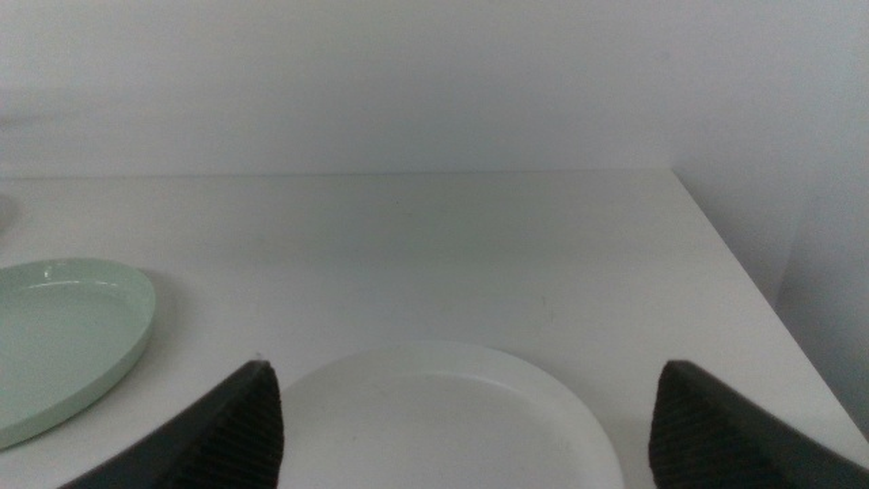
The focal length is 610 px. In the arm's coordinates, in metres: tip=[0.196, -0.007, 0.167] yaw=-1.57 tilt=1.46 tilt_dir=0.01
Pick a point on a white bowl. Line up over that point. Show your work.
White bowl: at (435, 421)
Spot straight below the gripper: below the image
Gap right in the image ~ -0.011 m
Gap up in the image ~ 0.159 m
Image right, in the arm's axes = (cos(yaw), sin(yaw)) = (cos(-1.57), sin(-1.57)) = (0.001, -1.000)
Image up, in the arm's axes = (-sin(yaw), cos(yaw)) = (1.000, 0.001)
Move = gap right * image right + gap up * image up = -0.011 * (0.001, -1.000) + 0.159 * (1.000, 0.001) = (0.159, 0.011) m
Target = tip + move = (0.196, -0.007) + (0.159, 0.011) = (0.355, 0.004) m
Length of the move = sqrt(0.159**2 + 0.011**2) = 0.159 m
Lined up before the move (within 0.02 m)? 0.159 >= 0.02, so no
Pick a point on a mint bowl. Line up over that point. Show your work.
Mint bowl: at (54, 326)
Spot straight below the gripper: below the image
Gap right in the image ~ -0.269 m
Gap up in the image ~ 0.253 m
Image right, in the arm's axes = (cos(yaw), sin(yaw)) = (cos(-1.57), sin(-1.57)) = (0.001, -1.000)
Image up, in the arm's axes = (-sin(yaw), cos(yaw)) = (1.000, 0.001)
Move = gap right * image right + gap up * image up = -0.269 * (0.001, -1.000) + 0.253 * (1.000, 0.001) = (0.253, 0.269) m
Target = tip + move = (0.196, -0.007) + (0.253, 0.269) = (0.449, 0.262) m
Length of the move = sqrt(0.253**2 + 0.269**2) = 0.369 m
Lined up before the move (within 0.02 m)? 0.369 >= 0.02, so no
